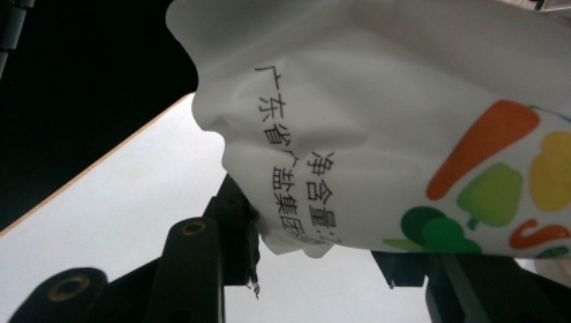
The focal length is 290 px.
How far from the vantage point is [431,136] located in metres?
0.06

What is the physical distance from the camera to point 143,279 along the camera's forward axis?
0.210ft

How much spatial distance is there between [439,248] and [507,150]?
0.94 inches

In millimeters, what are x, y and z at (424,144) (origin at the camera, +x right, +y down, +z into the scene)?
(27, -3, 56)

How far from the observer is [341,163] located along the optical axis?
0.06 meters

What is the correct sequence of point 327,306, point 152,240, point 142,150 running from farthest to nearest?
1. point 142,150
2. point 152,240
3. point 327,306

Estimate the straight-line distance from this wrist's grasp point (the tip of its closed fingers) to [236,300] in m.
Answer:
0.14

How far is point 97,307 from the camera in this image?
53mm

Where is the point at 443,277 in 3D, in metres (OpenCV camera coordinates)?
(0.034, 0.025, 0.063)

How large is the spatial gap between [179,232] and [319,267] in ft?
0.55

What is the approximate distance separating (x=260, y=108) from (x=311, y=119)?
13 millimetres

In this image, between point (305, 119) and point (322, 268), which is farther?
point (322, 268)

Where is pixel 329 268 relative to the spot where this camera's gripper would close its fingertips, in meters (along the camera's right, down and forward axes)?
(0.024, 0.072, 0.102)

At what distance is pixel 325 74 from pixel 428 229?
0.04 meters

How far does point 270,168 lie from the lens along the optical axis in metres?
0.07

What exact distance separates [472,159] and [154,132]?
48.4 centimetres

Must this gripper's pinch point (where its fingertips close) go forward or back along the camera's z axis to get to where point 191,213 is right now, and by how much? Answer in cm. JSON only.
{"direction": "forward", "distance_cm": 17.9}

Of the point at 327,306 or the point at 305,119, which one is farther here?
the point at 327,306

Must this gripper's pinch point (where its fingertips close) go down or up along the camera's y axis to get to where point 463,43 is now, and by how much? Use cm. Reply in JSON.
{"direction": "up", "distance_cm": 3.0}

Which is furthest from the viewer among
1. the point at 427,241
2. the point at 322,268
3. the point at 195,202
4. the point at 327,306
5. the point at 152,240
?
the point at 195,202

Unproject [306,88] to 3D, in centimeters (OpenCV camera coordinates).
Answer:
(0.5, -1.6, 6.3)

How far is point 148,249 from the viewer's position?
0.868 ft

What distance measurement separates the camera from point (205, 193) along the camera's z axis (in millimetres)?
314

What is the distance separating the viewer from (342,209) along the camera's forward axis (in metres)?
0.06

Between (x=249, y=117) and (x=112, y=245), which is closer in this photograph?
(x=249, y=117)

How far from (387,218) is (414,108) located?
0.075ft

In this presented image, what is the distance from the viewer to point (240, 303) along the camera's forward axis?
0.21 m
